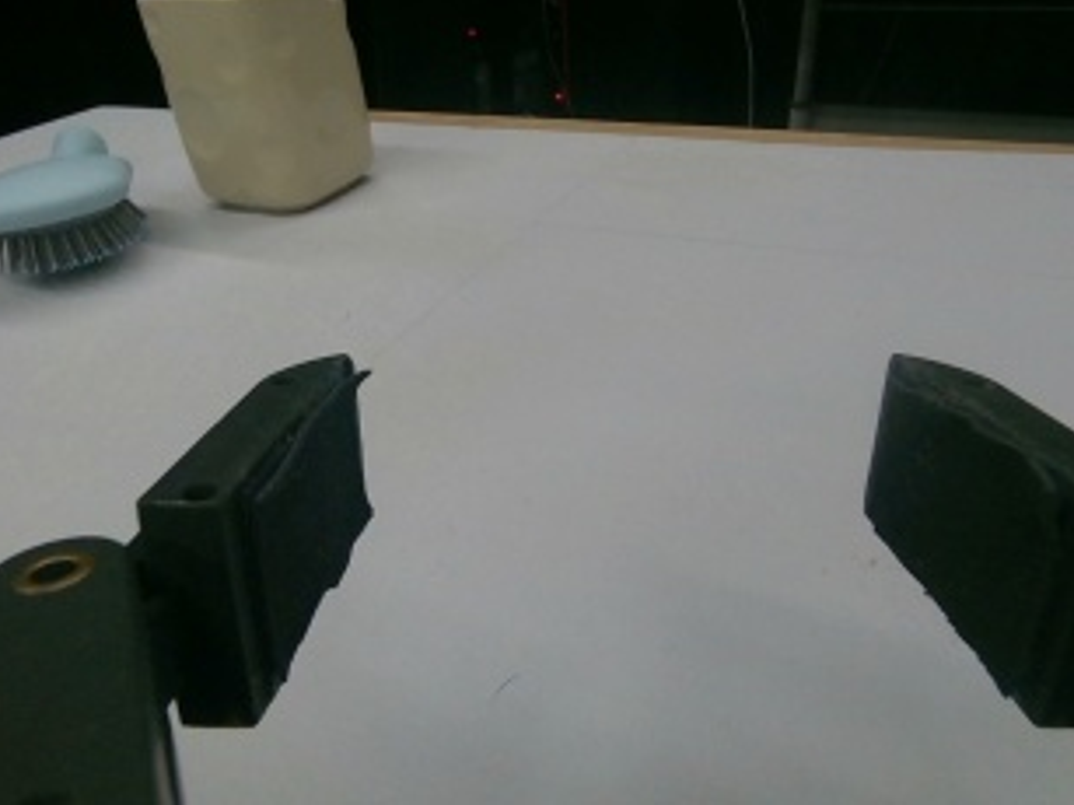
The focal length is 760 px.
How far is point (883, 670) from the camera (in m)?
0.156
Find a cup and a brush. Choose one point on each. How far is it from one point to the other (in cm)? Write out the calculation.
Cup: at (250, 33), depth ≈ 35.2 cm
Brush: at (57, 218), depth ≈ 32.7 cm
Difference across the image ≈ 11.7 cm
Depth difference = 35.2 − 32.7 = 2.5 cm
Distance = √(difference across the image² + depth difference²) = √(11.7² + 2.5²) = 12.0 cm
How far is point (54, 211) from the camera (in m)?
0.324
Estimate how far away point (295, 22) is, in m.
0.364
